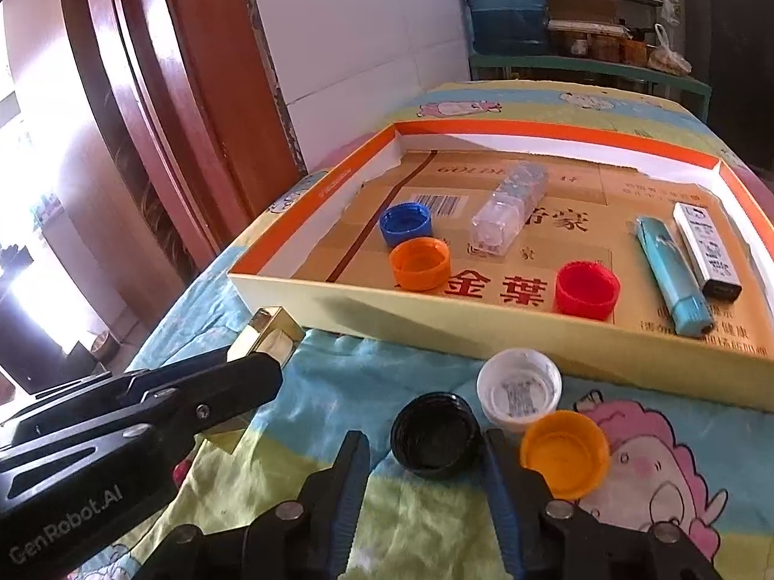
Do you know how wide the black bottle cap at column 436, row 433 is? Tell me briefly.
=> I'd estimate 30 millimeters.
At what distance from the camera does the blue cap at column 402, row 220 appear? Tell me briefly.
=> Its depth is about 213 millimeters.
Can you estimate how far the blue cap at column 402, row 220 is from the white cap at column 519, row 385? Tell me briefly.
=> It's about 130 millimeters.
